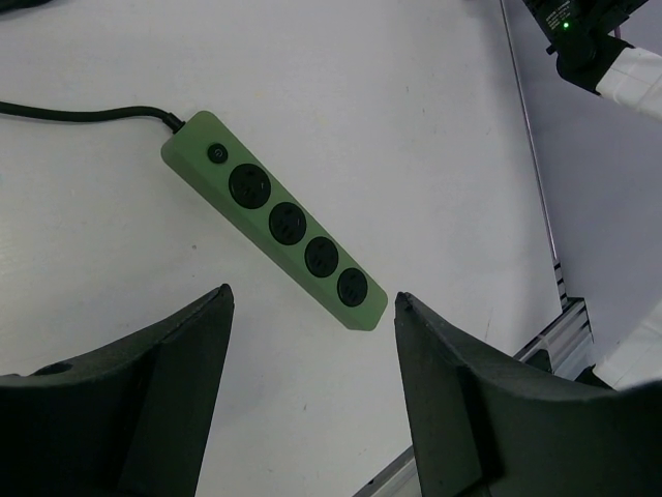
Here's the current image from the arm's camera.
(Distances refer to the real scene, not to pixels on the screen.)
The Euclidean distance from the point at (115, 269) to the point at (117, 246) measures 1.6cm.
The nearer to the camera, of the point at (115, 269) and the point at (482, 211), is the point at (115, 269).
The camera sees the point at (26, 366) at a depth of 25.3cm.
Out of the point at (251, 35) and the point at (354, 68), the one further from the camera is the point at (354, 68).
The photo places the point at (117, 246) at a depth of 29.0cm.
The point at (89, 87) is at a depth of 28.6cm.
